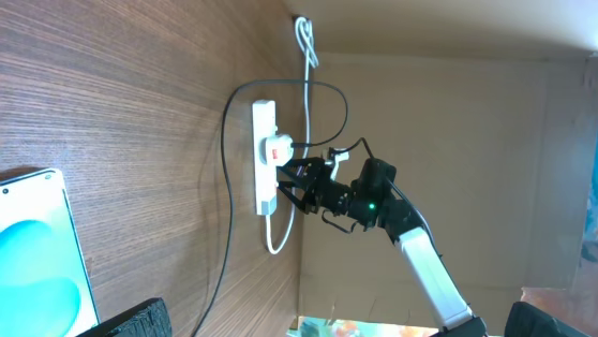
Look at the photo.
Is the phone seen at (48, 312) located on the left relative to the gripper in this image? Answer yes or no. Yes
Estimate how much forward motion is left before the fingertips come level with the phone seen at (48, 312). About 4.0 in, forward only.
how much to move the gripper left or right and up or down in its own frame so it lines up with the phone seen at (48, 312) It's 7.8 in left and 4.0 in down in the gripper's frame.
